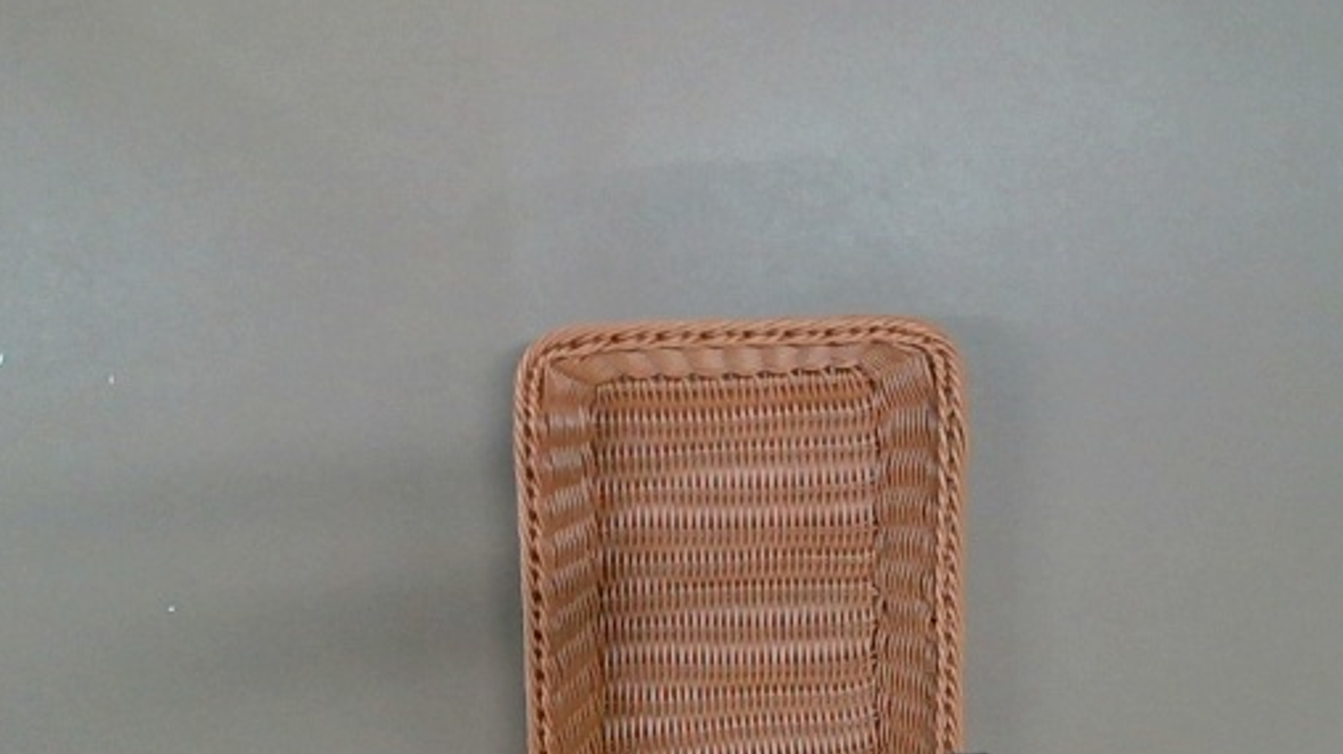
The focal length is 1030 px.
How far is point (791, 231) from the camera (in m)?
0.602
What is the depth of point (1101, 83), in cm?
59.3
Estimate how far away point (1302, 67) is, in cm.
59.2
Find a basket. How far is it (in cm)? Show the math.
Location: (741, 485)
Edges: (528, 621), (958, 612)
Apparent span = √((958 − 528)² + (621 − 612)²) = 430 px
Actual span ≈ 23.9 cm
Distance from the camera = focal length × actual span / apparent span = 1030 × 23.9 / 430 = 57.2 cm
